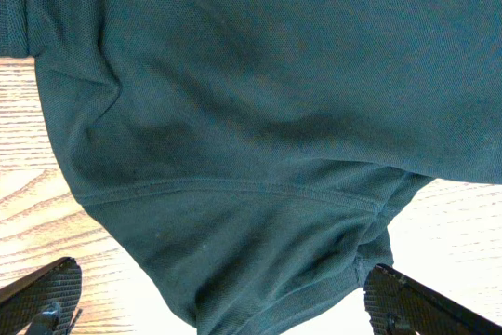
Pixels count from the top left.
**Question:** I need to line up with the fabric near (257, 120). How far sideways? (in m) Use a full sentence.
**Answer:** Laterally, the fabric near (257, 120) lies away from the gripper tips by 0.019 m right.

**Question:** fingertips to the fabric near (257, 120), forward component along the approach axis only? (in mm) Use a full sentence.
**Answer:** The axial distance from the jaws to the fabric near (257, 120) is 97 mm.

